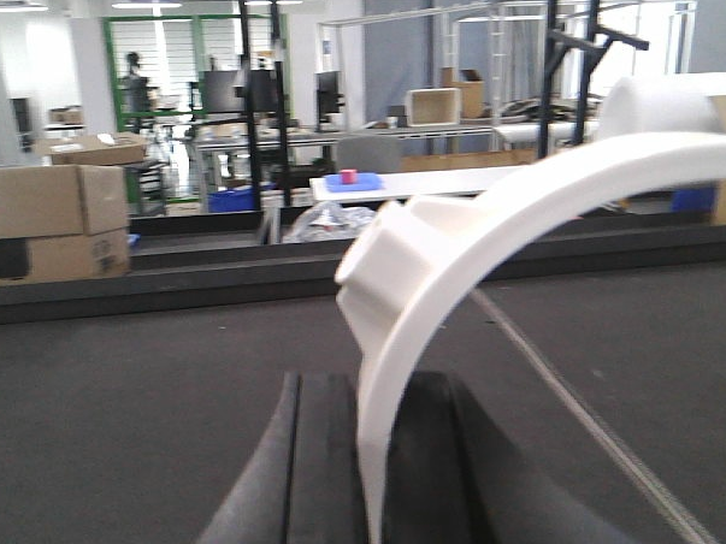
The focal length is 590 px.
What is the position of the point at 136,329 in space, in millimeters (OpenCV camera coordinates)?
(-412, 104, 1109)

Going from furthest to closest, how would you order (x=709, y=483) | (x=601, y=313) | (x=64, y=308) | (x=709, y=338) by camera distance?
1. (x=64, y=308)
2. (x=601, y=313)
3. (x=709, y=338)
4. (x=709, y=483)

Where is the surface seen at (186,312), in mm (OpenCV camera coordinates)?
(-341, 78, 1168)

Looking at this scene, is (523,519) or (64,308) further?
(64,308)

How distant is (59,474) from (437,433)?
0.745 metres

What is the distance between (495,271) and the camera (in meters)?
1.240

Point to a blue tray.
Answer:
(354, 182)

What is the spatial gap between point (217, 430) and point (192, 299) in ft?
1.434

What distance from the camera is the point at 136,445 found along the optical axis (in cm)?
75.5

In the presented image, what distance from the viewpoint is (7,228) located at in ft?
3.983

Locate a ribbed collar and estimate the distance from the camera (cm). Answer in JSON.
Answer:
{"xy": [384, 276], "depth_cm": 9.5}

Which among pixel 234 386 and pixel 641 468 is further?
pixel 234 386

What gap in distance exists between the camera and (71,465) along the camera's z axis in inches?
28.54

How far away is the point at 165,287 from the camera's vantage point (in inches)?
45.75

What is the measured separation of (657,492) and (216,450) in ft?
1.616

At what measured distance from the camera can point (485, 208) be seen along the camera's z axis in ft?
0.312

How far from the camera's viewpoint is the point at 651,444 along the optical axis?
70.6cm

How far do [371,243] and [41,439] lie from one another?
82.6 centimetres

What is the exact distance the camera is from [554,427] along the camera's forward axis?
745 millimetres
